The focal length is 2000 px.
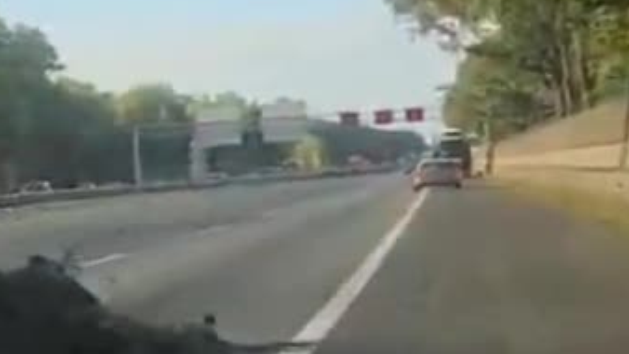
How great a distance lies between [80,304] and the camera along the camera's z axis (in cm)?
1462

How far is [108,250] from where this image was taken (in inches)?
1380

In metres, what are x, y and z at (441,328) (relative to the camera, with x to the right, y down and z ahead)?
(1.09, 1.30, 17.14)

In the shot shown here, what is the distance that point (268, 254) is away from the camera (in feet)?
105

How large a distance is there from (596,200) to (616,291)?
34.0 m

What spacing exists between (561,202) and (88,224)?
15387mm

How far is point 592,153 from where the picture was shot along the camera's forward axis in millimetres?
60593

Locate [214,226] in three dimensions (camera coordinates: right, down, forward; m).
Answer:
(-2.35, 1.17, 47.36)

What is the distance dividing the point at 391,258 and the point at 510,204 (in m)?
30.3

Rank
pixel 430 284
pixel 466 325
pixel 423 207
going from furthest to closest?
pixel 423 207, pixel 430 284, pixel 466 325

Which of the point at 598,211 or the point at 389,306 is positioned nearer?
the point at 389,306

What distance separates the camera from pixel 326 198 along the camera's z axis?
7607 cm

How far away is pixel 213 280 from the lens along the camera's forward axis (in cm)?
2522

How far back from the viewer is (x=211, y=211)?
6158cm

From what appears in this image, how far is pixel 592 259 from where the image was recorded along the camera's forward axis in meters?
27.5

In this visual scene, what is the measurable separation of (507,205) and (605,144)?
3427 millimetres

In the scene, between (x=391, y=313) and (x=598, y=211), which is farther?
(x=598, y=211)

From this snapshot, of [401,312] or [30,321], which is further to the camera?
[401,312]

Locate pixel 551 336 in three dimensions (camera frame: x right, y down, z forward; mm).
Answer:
(1915, 1284, 16134)

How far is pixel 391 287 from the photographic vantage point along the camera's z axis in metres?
22.8

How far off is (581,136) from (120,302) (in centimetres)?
4634

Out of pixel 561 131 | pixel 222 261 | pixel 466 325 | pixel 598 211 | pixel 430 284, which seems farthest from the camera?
pixel 561 131

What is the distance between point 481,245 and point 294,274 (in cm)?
766
